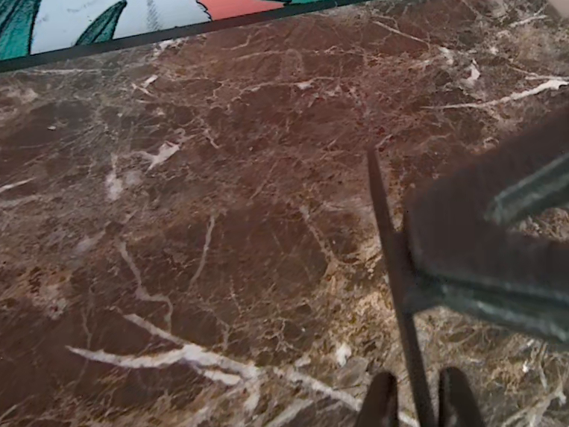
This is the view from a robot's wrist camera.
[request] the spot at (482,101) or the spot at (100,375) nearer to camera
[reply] spot at (100,375)
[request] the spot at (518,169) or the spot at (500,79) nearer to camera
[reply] spot at (518,169)
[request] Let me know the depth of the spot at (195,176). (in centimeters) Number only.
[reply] 30.0
